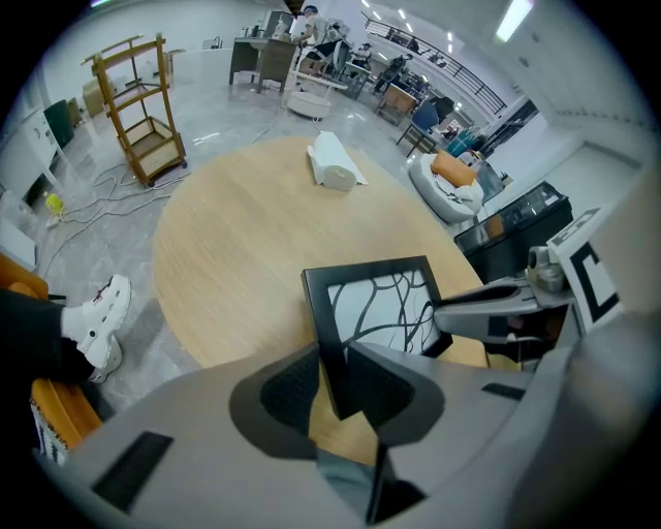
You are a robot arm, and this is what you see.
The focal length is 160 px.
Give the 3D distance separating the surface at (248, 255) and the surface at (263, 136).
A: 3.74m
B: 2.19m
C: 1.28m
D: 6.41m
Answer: C: 1.28m
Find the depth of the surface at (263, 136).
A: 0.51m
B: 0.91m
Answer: B: 0.91m
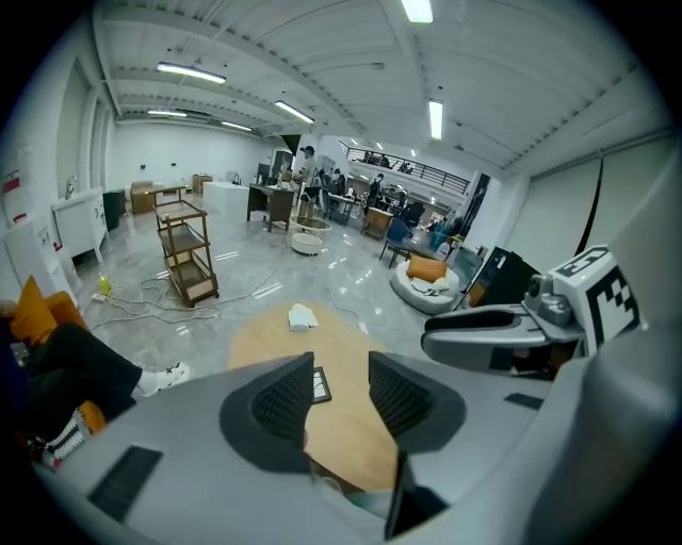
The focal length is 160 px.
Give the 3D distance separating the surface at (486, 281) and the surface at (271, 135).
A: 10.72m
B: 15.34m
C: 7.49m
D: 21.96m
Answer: C: 7.49m
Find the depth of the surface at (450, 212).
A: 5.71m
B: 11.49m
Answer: A: 5.71m
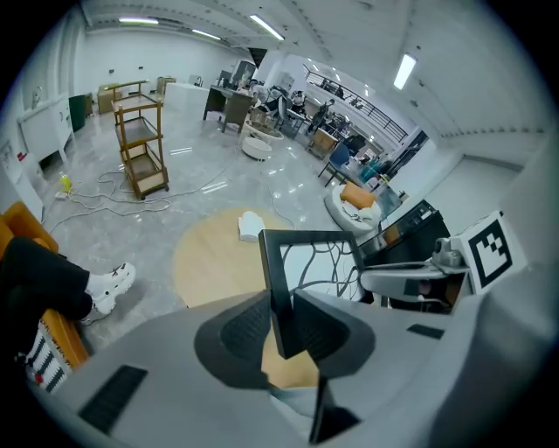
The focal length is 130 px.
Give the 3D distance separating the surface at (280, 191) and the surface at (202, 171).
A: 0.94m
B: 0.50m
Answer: A: 0.94m
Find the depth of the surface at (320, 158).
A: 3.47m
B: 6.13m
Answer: A: 3.47m
